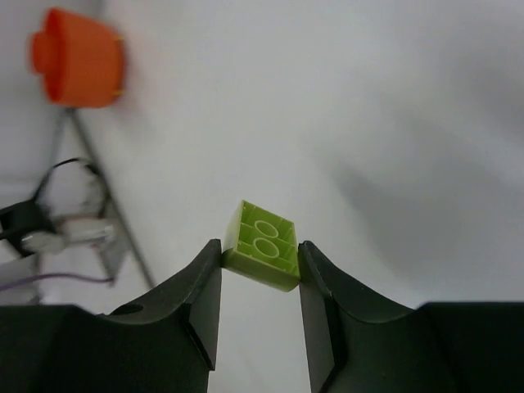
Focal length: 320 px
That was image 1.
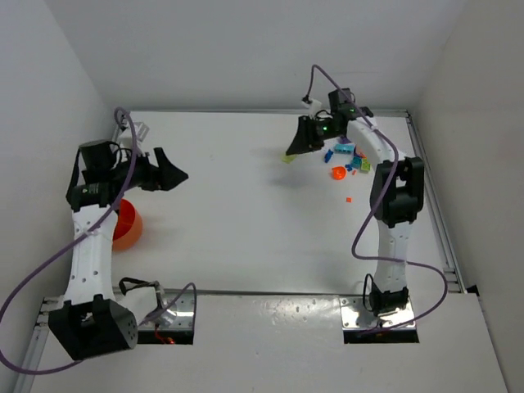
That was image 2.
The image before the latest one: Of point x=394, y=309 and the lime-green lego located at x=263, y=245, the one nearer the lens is point x=394, y=309.
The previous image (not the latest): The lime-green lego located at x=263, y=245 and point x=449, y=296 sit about 17 centimeters from each other.
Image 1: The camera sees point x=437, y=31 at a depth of 23 centimeters.
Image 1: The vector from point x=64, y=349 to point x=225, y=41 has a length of 40 centimeters.
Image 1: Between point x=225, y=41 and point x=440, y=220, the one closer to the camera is point x=440, y=220.
